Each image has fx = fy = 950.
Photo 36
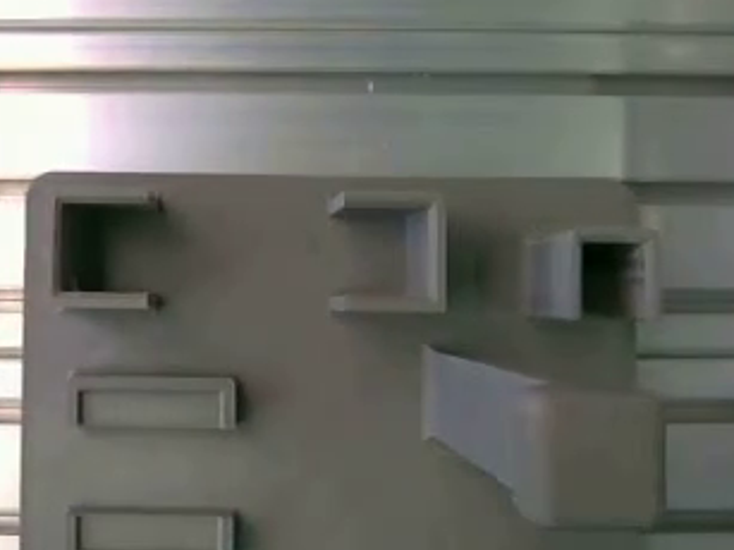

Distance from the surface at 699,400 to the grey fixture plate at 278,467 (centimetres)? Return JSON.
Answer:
{"value_cm": 15.6}
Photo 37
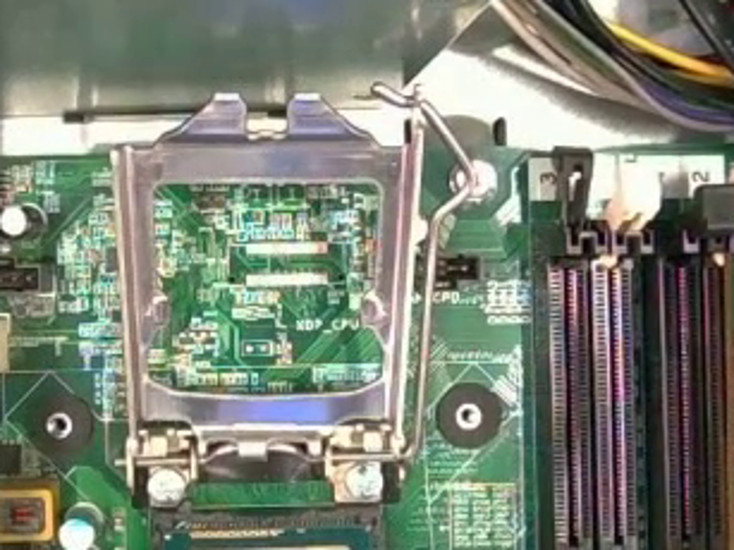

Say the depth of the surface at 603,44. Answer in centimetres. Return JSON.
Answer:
{"value_cm": 16.9}
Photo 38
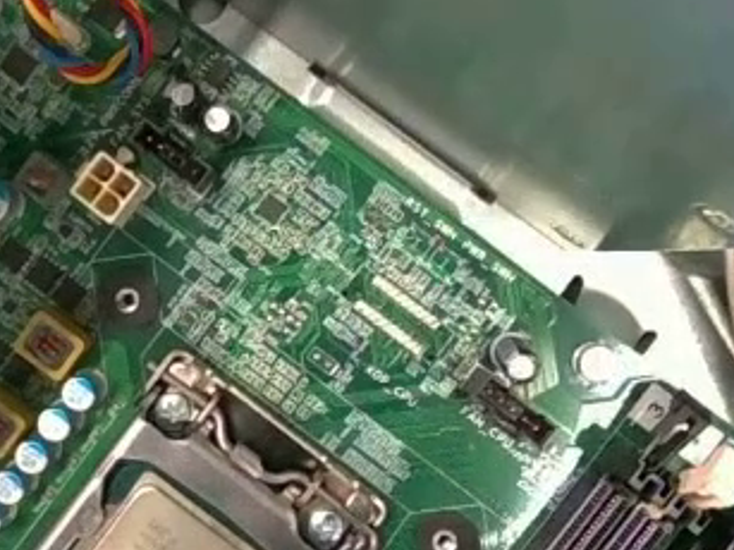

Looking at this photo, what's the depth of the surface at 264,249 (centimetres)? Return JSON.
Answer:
{"value_cm": 18.0}
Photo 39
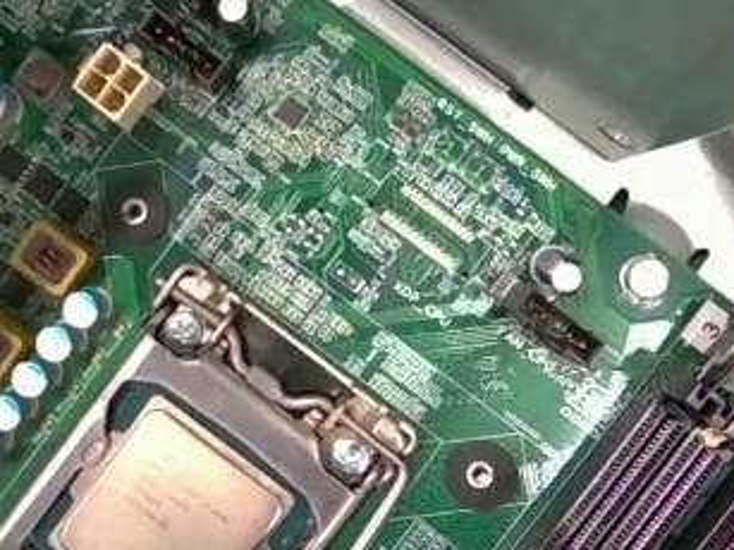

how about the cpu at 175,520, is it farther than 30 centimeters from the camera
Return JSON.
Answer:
{"value": false}
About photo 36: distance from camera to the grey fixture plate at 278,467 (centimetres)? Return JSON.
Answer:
{"value_cm": 33.4}
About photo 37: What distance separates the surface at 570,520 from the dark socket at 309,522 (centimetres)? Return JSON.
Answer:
{"value_cm": 4.8}
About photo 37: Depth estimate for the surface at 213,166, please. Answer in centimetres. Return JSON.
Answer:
{"value_cm": 14.5}
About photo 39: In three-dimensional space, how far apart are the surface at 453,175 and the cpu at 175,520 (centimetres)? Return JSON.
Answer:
{"value_cm": 7.6}
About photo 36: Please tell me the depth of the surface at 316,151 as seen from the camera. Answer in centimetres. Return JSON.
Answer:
{"value_cm": 34.3}
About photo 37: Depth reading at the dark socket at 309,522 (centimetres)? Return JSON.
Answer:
{"value_cm": 17.3}
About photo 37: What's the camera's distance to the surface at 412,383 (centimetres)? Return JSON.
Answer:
{"value_cm": 17.9}
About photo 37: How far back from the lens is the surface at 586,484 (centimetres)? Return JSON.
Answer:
{"value_cm": 18.1}
